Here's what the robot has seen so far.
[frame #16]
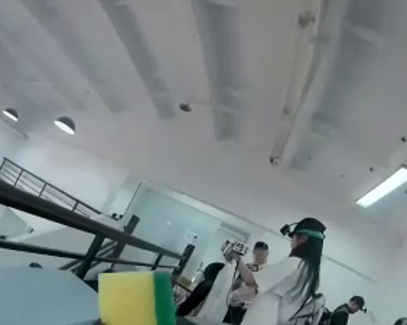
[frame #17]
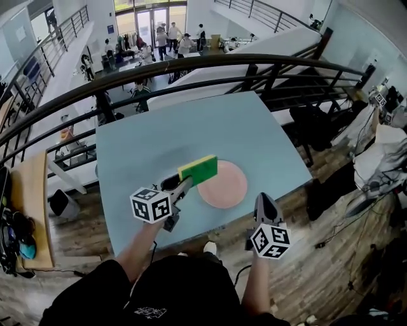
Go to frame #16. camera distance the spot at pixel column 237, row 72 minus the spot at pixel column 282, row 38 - 0.81 m
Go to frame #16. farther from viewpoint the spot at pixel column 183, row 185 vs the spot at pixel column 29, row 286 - the spot at pixel column 183, row 185
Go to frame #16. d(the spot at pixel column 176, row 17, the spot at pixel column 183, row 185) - 3.02 m
